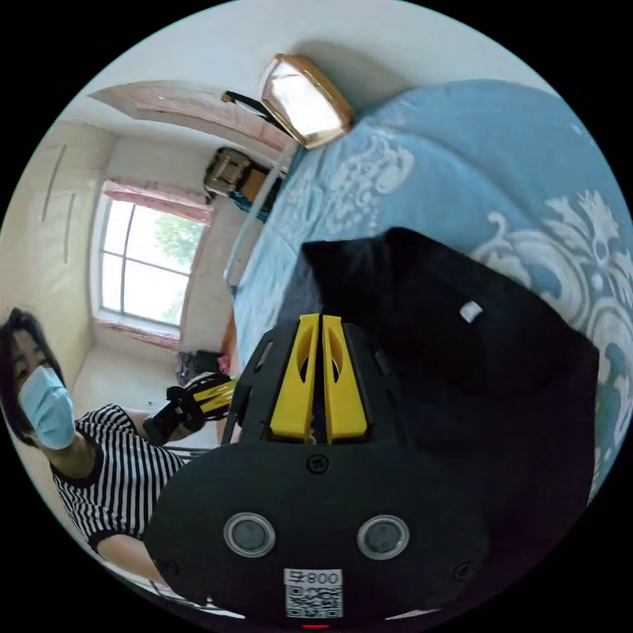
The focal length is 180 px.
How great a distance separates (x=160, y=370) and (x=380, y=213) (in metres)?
5.197

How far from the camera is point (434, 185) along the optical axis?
189 millimetres

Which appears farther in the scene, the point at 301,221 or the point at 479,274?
the point at 301,221

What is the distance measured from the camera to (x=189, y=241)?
2.791 meters

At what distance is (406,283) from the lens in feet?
0.670

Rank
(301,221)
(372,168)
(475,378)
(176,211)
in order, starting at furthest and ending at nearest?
1. (176,211)
2. (301,221)
3. (372,168)
4. (475,378)

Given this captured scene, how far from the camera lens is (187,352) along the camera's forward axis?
3.870 metres

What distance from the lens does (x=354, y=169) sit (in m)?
0.362

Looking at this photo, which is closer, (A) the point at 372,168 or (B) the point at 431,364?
(B) the point at 431,364

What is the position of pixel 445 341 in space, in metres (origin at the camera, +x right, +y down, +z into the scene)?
(0.127, 0.020, 0.158)

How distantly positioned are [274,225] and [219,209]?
2780 millimetres

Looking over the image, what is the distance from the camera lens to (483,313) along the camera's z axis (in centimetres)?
13.0

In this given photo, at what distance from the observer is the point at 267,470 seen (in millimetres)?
42

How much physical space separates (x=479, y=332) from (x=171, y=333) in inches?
194.87

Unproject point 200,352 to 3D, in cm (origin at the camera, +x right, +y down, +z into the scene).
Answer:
(-287.8, 77.1, 392.0)

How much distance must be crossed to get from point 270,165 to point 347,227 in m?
2.323

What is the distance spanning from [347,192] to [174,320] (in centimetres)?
470.2

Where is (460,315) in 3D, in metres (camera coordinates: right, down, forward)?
(0.139, -0.005, 0.149)

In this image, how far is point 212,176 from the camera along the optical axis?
161.4cm

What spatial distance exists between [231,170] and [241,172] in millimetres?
137

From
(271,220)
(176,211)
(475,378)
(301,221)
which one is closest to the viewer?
(475,378)

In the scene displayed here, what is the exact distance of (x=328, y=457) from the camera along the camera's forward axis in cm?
4.6

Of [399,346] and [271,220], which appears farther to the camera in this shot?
[271,220]
